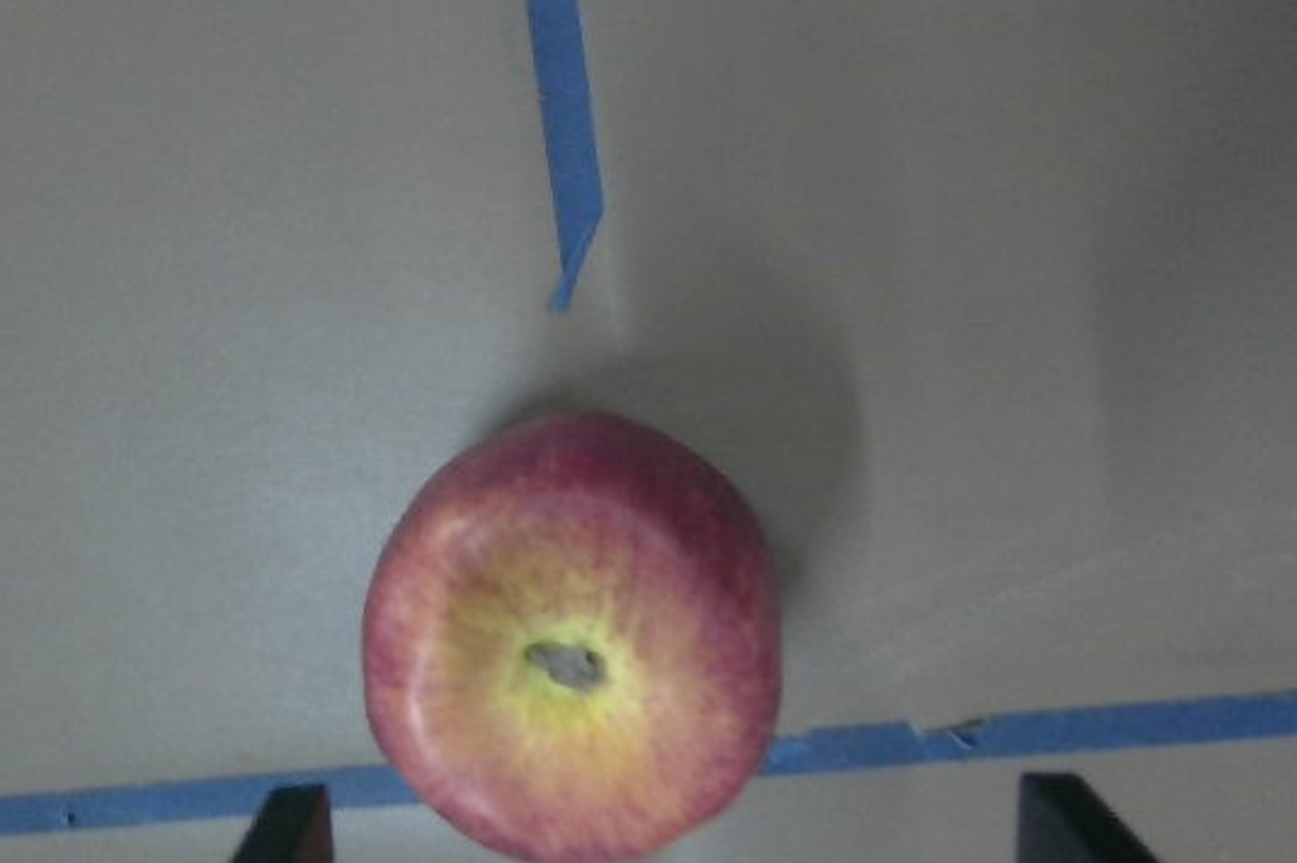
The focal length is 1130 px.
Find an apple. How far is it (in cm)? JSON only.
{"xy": [570, 612], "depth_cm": 17.2}
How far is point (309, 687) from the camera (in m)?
0.247
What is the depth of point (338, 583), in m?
0.242
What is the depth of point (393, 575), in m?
0.180
